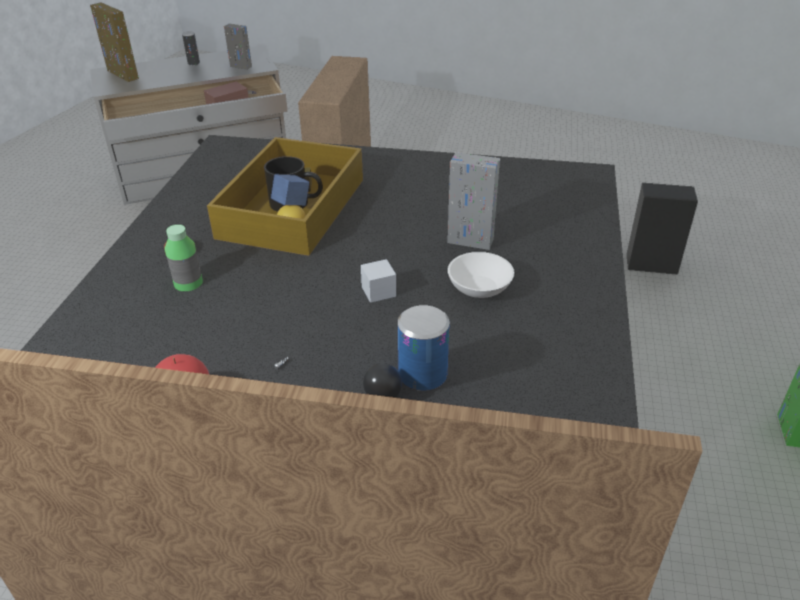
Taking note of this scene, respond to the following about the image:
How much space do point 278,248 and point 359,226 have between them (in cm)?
17.0

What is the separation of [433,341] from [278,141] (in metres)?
0.760

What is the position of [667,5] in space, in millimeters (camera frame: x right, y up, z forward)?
(1254, 1380, 3439)

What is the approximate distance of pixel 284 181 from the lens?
4.528 ft

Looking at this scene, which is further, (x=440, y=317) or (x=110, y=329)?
(x=110, y=329)

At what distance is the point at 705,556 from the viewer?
183.2cm

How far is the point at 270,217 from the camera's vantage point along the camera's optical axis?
134.5cm

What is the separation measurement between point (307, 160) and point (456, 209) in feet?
1.379

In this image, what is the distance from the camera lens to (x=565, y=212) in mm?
1481

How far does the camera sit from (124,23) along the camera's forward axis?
2.901 metres

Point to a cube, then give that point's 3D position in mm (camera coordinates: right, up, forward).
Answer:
[290,190], at (-206, 206, 1381)

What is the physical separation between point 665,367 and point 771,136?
6.068 feet

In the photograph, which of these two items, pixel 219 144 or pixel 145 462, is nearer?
pixel 145 462

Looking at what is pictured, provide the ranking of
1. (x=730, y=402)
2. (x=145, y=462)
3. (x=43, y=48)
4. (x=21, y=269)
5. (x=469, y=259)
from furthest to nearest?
(x=43, y=48) → (x=21, y=269) → (x=730, y=402) → (x=469, y=259) → (x=145, y=462)

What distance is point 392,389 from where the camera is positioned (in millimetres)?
1043

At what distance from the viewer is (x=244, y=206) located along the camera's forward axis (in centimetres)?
150.4

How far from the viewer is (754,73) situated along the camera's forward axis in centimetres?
345.1

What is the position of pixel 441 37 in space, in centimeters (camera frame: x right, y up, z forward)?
(22.6, 142.9, 399.3)

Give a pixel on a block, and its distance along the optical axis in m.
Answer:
[378,280], 1.237 m
